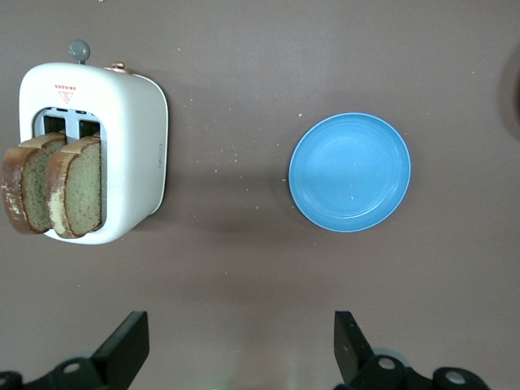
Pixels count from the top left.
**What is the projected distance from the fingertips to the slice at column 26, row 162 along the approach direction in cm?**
15.8cm

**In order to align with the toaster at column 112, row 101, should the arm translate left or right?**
left

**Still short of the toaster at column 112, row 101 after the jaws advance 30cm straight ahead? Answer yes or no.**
no

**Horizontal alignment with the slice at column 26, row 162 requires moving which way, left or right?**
left

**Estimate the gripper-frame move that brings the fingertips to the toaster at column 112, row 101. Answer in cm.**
16.2cm to the left; 15.6cm up; 20.9cm forward

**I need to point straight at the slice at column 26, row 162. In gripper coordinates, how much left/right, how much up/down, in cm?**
22.9cm to the left; 8.6cm up

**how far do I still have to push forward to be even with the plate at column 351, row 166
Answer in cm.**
37.4cm

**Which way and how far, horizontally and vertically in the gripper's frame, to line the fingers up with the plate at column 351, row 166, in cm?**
15.9cm to the right; 8.4cm up

